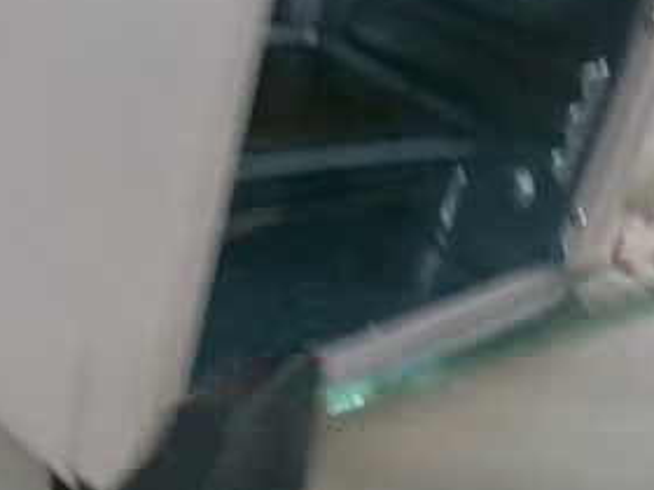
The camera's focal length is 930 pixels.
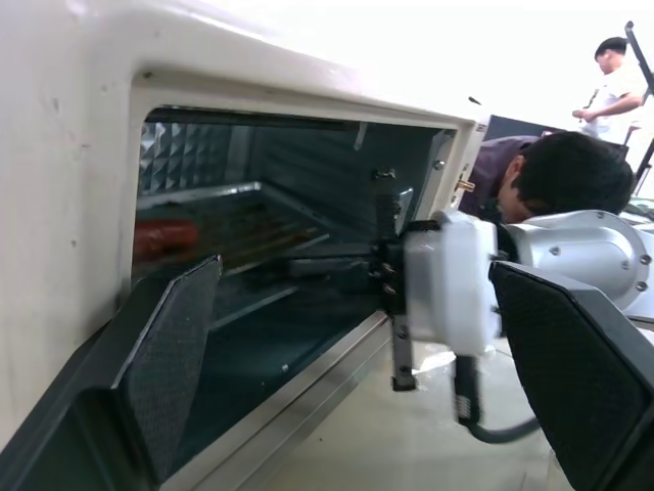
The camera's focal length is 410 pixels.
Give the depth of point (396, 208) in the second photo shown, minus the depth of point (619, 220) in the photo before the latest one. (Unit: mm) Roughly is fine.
-199 mm.
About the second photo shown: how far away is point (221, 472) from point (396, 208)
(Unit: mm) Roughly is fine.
157 mm.
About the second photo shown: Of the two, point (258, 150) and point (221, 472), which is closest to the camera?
Point (221, 472).
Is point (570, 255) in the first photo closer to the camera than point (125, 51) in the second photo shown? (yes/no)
No.
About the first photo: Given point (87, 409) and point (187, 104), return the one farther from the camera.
Point (87, 409).
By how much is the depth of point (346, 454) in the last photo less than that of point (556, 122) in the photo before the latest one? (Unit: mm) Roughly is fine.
179 mm.
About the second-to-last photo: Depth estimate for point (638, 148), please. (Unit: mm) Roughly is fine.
405 mm.
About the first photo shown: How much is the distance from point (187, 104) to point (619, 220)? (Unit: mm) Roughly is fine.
292 mm.
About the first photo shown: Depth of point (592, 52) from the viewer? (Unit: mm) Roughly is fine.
404 mm.
